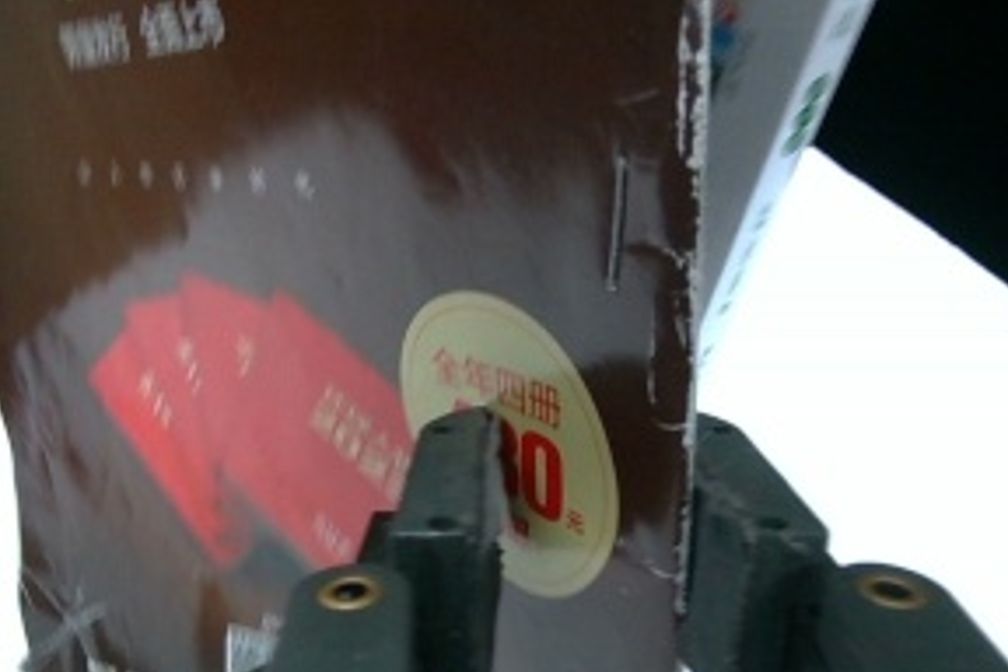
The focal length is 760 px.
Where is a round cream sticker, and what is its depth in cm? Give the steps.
Pixel: (544, 418)
Edge pixels: (434, 303), (602, 569)
Apparent span = sqrt((602 - 434)^2 + (569 - 303)^2) = 315 px
Physical span: about 4.3 cm
Distance from the camera = focal length * physical span / apparent span = 760 * 4.3 / 315 = 10.4 cm
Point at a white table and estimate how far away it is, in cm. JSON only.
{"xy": [967, 386], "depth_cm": 36.8}
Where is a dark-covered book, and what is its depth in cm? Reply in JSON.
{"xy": [302, 313], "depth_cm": 13.6}
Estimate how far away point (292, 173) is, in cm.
12.2
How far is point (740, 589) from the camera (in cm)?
7.6
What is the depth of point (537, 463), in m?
0.098
